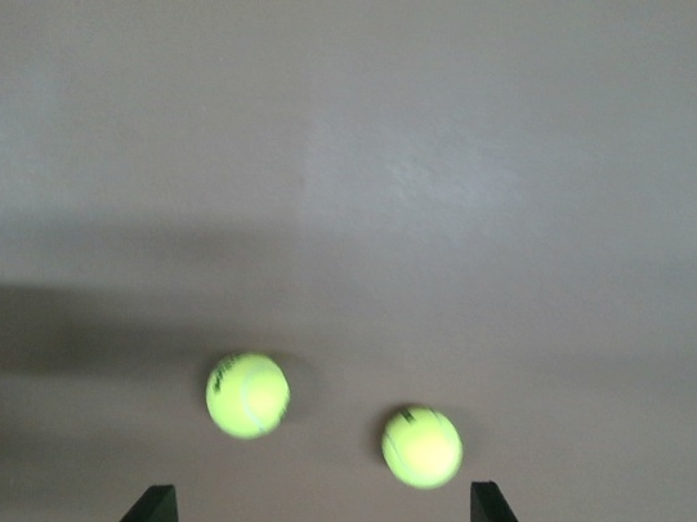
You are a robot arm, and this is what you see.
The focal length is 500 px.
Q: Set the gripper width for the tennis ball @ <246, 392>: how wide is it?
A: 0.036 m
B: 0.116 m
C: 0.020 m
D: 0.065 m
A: D
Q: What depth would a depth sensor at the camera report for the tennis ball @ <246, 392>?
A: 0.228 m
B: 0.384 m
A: B
